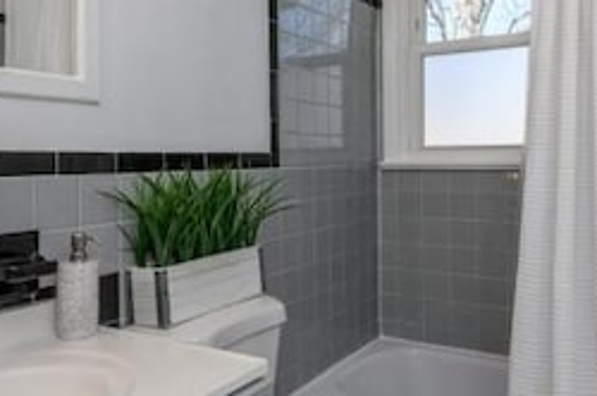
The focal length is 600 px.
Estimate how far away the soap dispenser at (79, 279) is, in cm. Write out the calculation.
Edge pixels: (77, 230), (76, 339)
Physical size ≈ 21.3 cm
Size in pixels = sqrt((77 - 76)^2 + (339 - 230)^2) = 109 px
Distance from the camera = focal length * physical size / size in pixels = 600 * 21.3 / 109 = 117.2 cm
